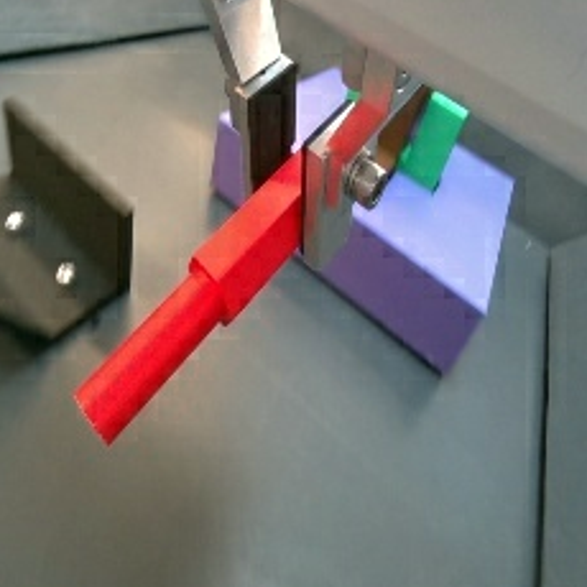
Prompt: What's the depth of the red peg seen at (197, 312) in this frame?
Response: 13.0 cm.

Prompt: How much more depth does pixel (282, 468) have than pixel (121, 386)?
Response: 9.9 cm.

Prompt: Pixel (396, 542) — depth?
Response: 21.5 cm.

